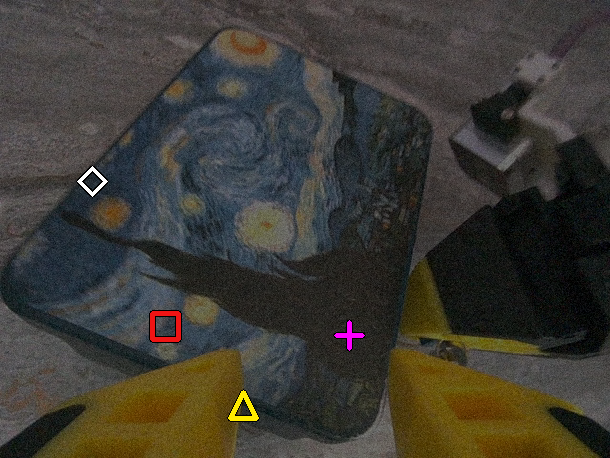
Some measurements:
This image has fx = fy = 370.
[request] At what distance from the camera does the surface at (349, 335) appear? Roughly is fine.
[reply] ~131 mm
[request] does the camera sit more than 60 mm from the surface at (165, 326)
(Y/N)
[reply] Y
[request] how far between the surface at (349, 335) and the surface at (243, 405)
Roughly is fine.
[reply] ~42 mm
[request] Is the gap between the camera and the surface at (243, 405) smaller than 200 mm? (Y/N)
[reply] Y
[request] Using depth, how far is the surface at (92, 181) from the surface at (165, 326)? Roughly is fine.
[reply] ~59 mm
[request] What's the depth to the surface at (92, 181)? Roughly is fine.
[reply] ~132 mm
